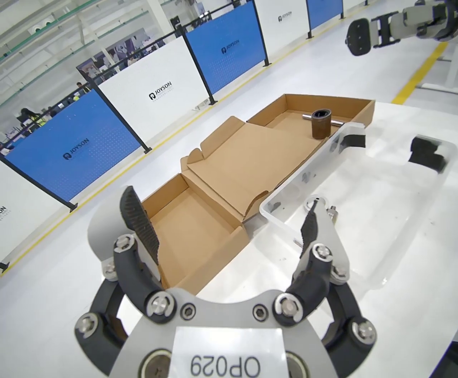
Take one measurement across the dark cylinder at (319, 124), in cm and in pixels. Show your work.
Actual size ≈ 5.0 cm
Endpoints: (311, 124), (330, 124)
Size in the image = 330 - 311 = 19 px
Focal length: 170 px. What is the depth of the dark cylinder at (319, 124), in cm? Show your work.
Distance from the camera = focal length · actual size / size in the image = 170 · 5.0 / 19 = 44.7 cm
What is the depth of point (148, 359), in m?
0.049
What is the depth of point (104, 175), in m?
2.772
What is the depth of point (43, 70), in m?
2.562
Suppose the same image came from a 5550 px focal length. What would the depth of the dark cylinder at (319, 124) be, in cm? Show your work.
Distance from the camera = focal length · actual size / size in the image = 5550 · 5.0 / 19 = 1460.5 cm
